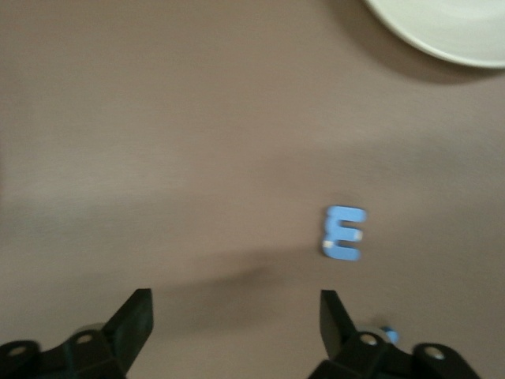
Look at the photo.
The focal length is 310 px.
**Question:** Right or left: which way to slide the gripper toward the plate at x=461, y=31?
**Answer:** Right.

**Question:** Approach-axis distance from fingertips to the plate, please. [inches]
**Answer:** 2.1 inches.

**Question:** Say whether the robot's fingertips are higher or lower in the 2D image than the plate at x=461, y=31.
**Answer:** Lower.

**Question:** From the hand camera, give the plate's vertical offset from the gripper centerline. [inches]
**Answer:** 6.5 inches up.

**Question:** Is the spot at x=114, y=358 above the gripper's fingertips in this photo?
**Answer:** No.

